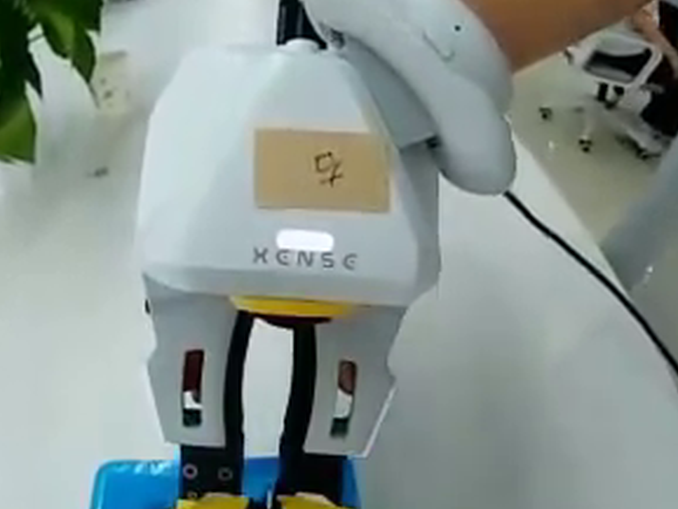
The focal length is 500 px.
So how far away from us is the spot at (608, 73) in this picture? 179.0cm
How far back from the lens is the spot at (268, 411)? 29.0cm
What is the distance between the spot at (181, 491) and the spot at (315, 406), measured point to point? 5.6cm
camera-to-spot at (17, 273) minus camera-to-spot at (181, 491)? 23.0cm
Length of the straight line joining the spot at (608, 73) and the spot at (268, 411)? 211.2cm
